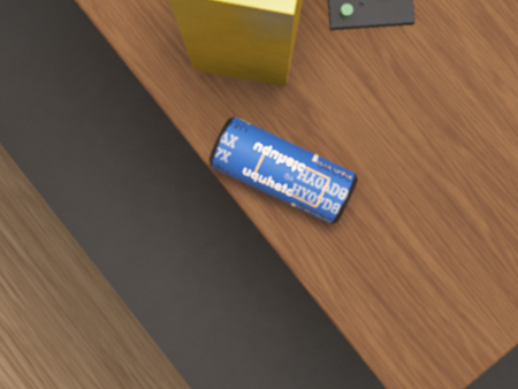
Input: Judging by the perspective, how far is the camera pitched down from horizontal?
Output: 85°
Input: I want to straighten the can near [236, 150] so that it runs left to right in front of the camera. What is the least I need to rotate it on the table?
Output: 26°
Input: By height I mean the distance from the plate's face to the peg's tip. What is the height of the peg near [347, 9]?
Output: 1.6 cm
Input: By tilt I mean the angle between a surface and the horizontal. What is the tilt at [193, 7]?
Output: 90°
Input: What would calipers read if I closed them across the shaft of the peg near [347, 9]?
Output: 1.1 cm
